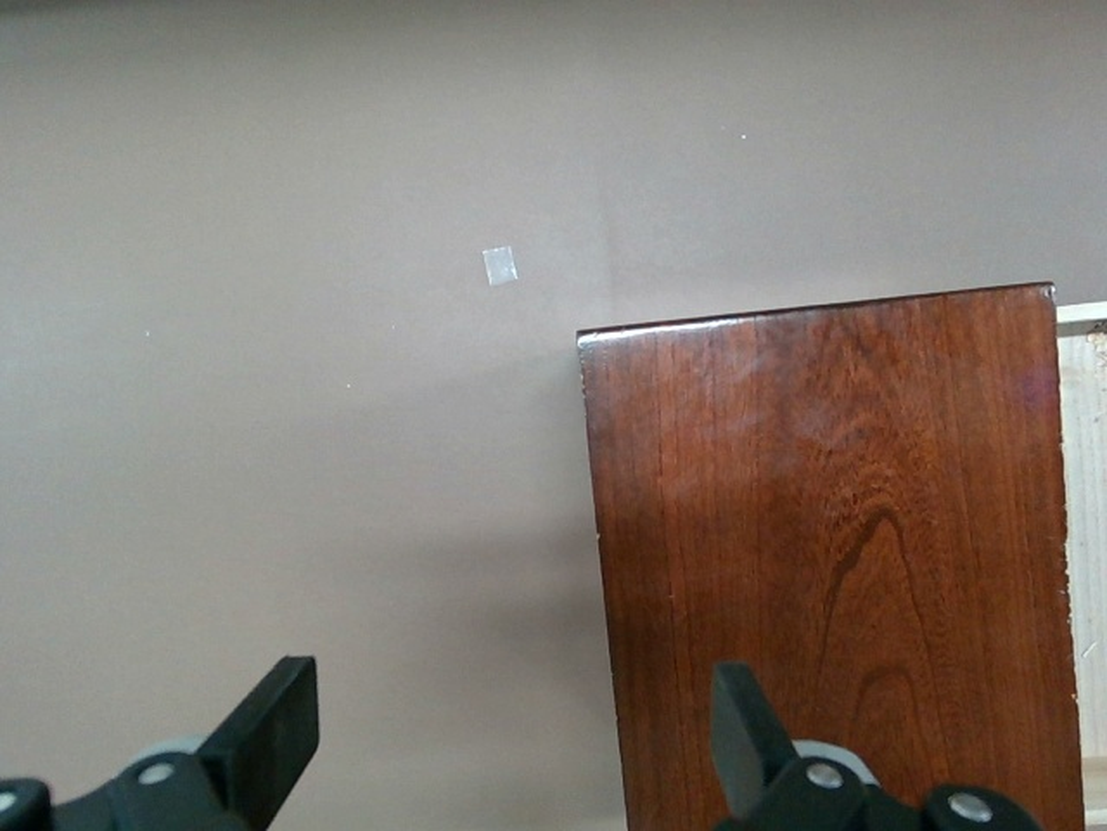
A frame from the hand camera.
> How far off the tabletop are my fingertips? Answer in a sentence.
The tips are 412 mm up.
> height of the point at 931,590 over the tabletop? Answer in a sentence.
It's 207 mm up.
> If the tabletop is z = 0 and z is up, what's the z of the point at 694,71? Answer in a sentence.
It's 0 mm up.
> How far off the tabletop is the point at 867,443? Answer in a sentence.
Its height is 207 mm.
